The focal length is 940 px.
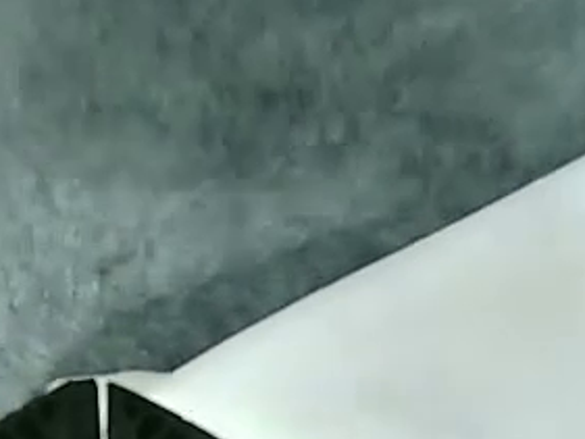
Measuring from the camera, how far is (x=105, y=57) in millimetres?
152

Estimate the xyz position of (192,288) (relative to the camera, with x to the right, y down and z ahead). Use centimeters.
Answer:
(-1.8, 1.2, 16.7)

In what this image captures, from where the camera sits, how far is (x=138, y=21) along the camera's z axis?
15.1 cm

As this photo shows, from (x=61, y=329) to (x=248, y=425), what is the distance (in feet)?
0.123

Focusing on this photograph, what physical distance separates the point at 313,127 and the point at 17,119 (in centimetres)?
4.9

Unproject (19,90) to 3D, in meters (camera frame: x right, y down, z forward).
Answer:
(-0.044, -0.021, 0.151)

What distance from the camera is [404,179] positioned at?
166 mm

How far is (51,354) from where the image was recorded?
0.547 ft

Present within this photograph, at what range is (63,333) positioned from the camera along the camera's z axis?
166 mm

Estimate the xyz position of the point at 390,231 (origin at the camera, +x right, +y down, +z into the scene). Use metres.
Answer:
(0.017, 0.002, 0.169)

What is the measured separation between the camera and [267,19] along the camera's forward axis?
0.154m

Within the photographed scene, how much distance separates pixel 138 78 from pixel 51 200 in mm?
26

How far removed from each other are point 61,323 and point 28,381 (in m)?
0.013

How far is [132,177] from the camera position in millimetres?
159

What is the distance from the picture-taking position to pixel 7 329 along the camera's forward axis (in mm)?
164

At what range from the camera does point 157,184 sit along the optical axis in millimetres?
160
